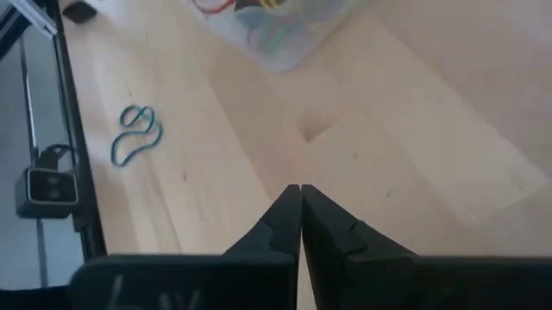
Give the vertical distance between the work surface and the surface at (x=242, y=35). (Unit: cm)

0.0 cm.

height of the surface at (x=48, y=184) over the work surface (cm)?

3.9 cm.

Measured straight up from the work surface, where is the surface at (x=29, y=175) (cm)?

5.5 cm.

